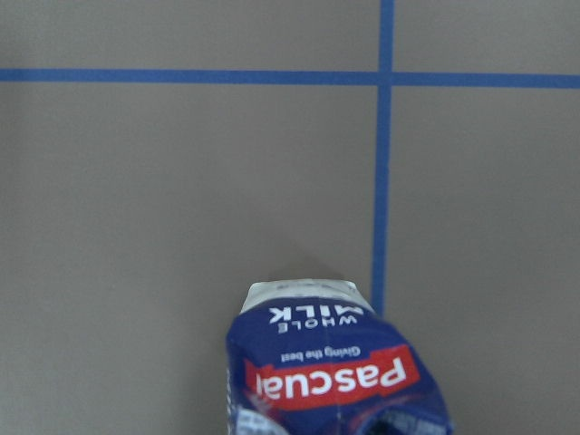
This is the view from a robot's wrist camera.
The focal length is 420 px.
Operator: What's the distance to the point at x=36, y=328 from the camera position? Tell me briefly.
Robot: The camera depth at the point at x=36, y=328 is 35.0 cm.
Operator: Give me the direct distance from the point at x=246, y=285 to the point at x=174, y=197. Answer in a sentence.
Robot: The distance from the point at x=246, y=285 to the point at x=174, y=197 is 9.2 cm.
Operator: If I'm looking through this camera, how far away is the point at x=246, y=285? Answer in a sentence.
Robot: The z-distance from the camera to the point at x=246, y=285 is 33.8 cm.
